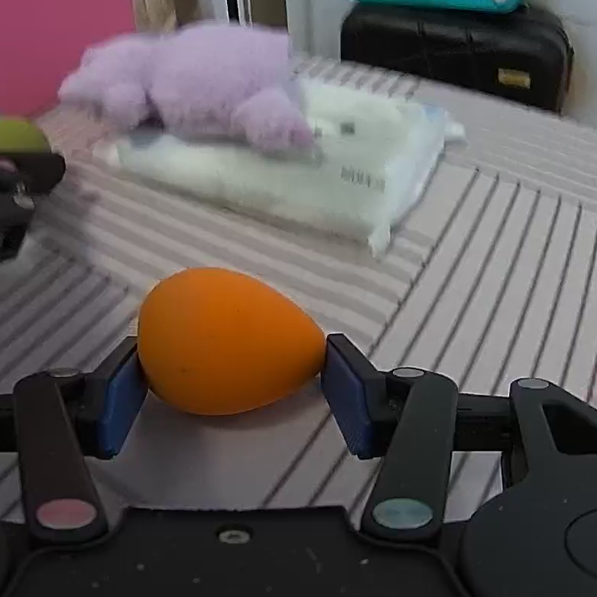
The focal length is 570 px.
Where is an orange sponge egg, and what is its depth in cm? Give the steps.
Pixel: (223, 345)
Opposite edges: (137, 341), (324, 341)
Span in the image = 324 − 137 = 187 px
True span ≈ 4.4 cm
Distance from the camera = focal length × true span / span in the image = 570 × 4.4 / 187 = 13.4 cm
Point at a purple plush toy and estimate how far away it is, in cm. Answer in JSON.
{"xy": [210, 79], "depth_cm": 22.4}
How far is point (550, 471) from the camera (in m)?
0.06
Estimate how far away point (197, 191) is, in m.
0.23
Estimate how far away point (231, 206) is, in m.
0.23
